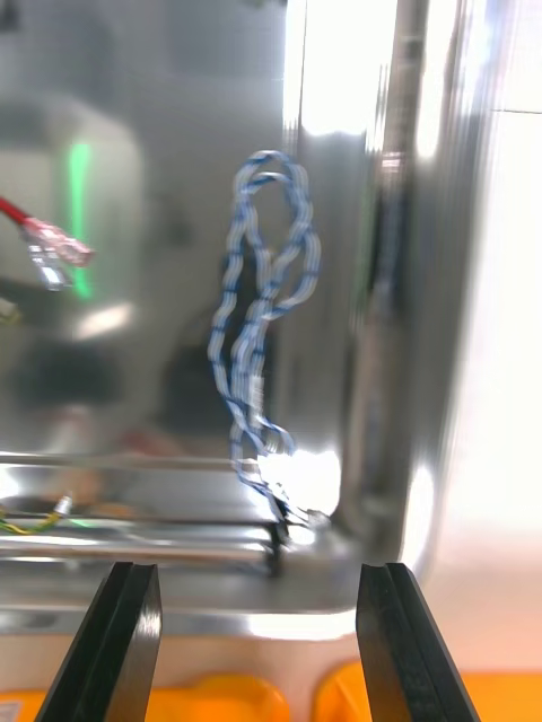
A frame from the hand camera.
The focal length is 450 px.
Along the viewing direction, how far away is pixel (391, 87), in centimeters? In camera coordinates, pixel (391, 87) has a depth of 15.3 cm.
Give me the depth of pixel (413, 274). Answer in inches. Along the camera's viewing axis, pixel (413, 274) is 6.1 in out.
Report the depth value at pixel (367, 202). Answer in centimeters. The depth of pixel (367, 202) is 16.2 cm.
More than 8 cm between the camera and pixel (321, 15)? yes
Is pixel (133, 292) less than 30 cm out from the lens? yes
